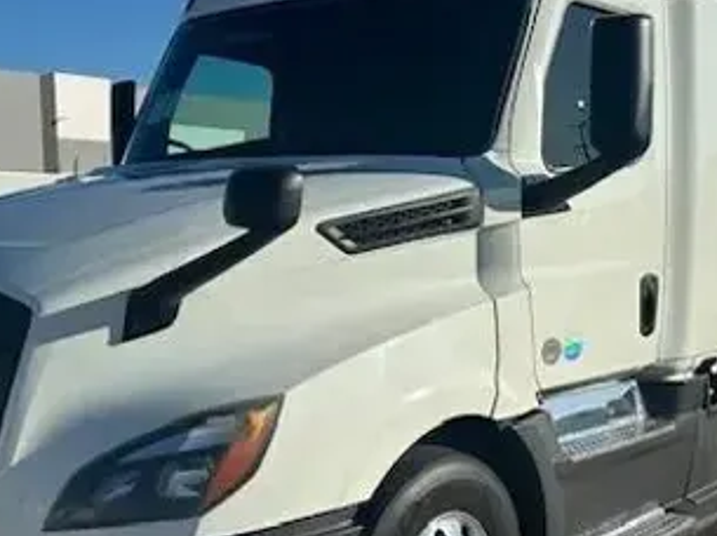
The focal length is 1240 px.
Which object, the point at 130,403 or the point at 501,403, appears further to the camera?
the point at 501,403

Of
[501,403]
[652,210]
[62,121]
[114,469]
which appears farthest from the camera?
[62,121]

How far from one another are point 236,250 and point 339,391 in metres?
0.49

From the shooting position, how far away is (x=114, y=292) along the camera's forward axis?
3.45 m

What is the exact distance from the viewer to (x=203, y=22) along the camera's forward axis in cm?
544

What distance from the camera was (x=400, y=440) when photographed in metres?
3.67

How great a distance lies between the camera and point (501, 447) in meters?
4.23

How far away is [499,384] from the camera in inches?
162

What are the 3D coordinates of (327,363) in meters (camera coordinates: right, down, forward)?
(-0.08, 0.27, 3.48)

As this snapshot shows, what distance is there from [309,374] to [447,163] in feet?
3.83

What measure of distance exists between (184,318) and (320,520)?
2.22ft

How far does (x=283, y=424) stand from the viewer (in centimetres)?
334

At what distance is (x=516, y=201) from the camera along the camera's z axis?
13.9 feet

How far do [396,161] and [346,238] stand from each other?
65 centimetres

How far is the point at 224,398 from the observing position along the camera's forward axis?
3310 millimetres

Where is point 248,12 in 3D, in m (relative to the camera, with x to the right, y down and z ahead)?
(-0.46, -1.07, 5.28)

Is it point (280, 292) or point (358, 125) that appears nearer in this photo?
point (280, 292)

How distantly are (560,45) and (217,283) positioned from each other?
1.77 meters

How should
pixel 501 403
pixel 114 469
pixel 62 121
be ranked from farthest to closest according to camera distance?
pixel 62 121
pixel 501 403
pixel 114 469

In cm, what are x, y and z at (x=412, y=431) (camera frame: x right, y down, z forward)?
(16, 49, 371)

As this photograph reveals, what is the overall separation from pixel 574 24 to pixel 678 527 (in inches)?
83.8

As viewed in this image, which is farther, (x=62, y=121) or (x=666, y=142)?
(x=62, y=121)

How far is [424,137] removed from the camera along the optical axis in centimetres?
448
